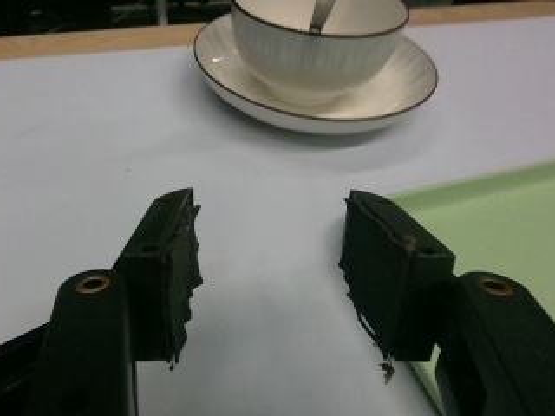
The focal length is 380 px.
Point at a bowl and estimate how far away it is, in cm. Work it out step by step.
Pixel: (311, 65)
Edges: (240, 52), (391, 52)
Apparent size = 391 - 240 = 151 px
True size ~ 9.2 cm
Depth = focal length * true size / apparent size = 380 * 9.2 / 151 = 23.2 cm
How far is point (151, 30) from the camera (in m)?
0.406
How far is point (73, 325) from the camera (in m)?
0.060
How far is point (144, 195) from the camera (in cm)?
21.4
